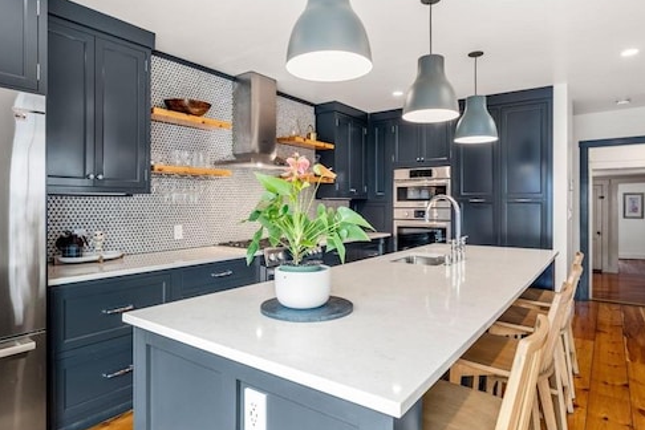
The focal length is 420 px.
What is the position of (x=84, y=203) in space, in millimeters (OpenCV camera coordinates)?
(-1617, -78, 2904)

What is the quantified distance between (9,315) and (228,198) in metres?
2.23

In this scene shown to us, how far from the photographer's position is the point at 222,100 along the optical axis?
12.7 ft

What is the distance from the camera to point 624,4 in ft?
8.04

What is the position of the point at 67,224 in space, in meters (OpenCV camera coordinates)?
(-1.67, 0.06, 2.80)

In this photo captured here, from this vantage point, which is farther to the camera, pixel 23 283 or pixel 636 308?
pixel 636 308

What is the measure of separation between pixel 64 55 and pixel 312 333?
7.57 feet

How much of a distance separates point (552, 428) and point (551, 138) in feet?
10.2

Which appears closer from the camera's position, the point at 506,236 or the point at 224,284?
the point at 224,284

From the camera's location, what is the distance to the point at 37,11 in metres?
2.05

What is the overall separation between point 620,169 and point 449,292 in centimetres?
520

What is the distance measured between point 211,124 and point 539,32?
2.51 metres

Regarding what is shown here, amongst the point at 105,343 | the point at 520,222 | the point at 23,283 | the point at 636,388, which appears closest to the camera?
the point at 23,283

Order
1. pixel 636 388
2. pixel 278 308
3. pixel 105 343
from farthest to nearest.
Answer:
pixel 636 388
pixel 105 343
pixel 278 308

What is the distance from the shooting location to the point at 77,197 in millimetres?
2857

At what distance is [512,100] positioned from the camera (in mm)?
4380

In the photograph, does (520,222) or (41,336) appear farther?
(520,222)

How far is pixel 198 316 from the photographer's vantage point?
4.84 feet

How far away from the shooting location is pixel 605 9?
8.26 feet

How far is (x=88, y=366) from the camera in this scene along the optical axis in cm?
235

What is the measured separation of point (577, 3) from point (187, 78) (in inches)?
113

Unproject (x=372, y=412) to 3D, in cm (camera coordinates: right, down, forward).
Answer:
(11, 43, 93)

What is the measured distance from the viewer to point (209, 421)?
128cm
